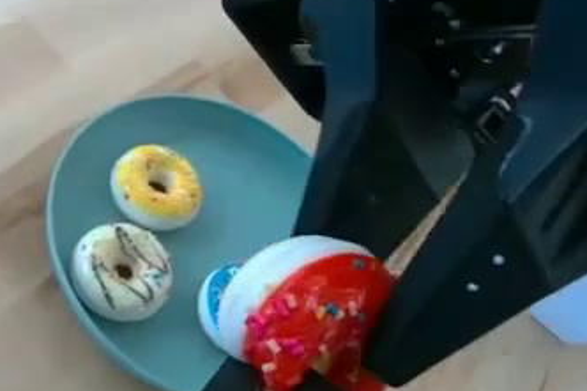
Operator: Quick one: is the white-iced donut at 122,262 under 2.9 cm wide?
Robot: No.
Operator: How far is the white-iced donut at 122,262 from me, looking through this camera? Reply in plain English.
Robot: The range from the camera to the white-iced donut at 122,262 is 27.4 cm.
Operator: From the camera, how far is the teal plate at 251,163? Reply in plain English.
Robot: The estimated depth of the teal plate at 251,163 from the camera is 35.6 cm.
